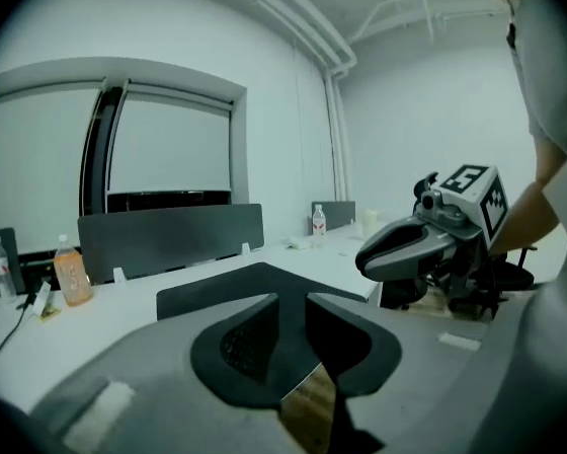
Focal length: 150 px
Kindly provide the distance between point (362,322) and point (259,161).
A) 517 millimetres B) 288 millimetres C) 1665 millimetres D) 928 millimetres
D
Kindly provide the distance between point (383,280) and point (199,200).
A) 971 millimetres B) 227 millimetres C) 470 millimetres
A
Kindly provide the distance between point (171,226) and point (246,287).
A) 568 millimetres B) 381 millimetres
B
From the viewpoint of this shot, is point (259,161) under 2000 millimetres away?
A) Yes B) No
A
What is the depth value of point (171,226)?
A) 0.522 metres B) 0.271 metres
A
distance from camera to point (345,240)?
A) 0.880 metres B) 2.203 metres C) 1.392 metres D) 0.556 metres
A
